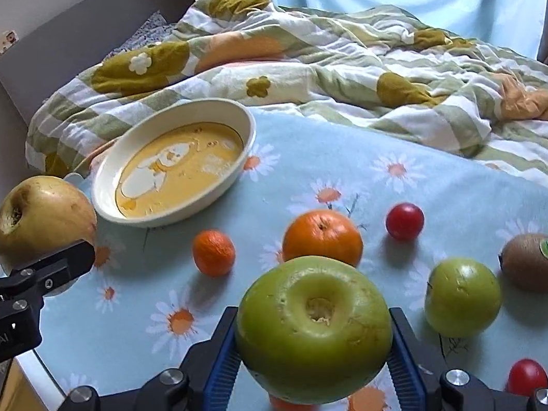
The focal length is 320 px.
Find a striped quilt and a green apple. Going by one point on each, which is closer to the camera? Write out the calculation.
Striped quilt: at (378, 69), depth ≈ 68.8 cm
Green apple: at (311, 322), depth ≈ 8.9 cm
Comparison: 8.9 < 68.8
Answer: green apple
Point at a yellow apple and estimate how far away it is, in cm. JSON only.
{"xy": [44, 215], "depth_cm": 12.4}
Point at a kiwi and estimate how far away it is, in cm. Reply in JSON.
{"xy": [533, 261], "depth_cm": 19.8}
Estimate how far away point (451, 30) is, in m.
1.118
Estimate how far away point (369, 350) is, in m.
0.087
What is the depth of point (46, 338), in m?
0.227
